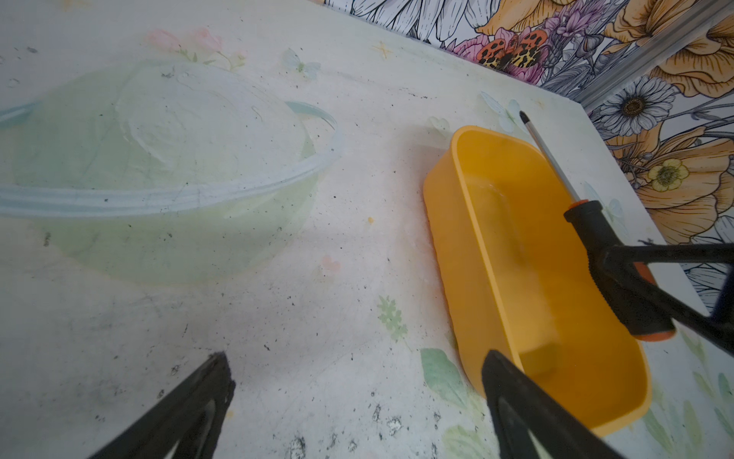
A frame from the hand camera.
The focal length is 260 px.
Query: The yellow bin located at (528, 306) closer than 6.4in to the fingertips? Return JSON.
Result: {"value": false}
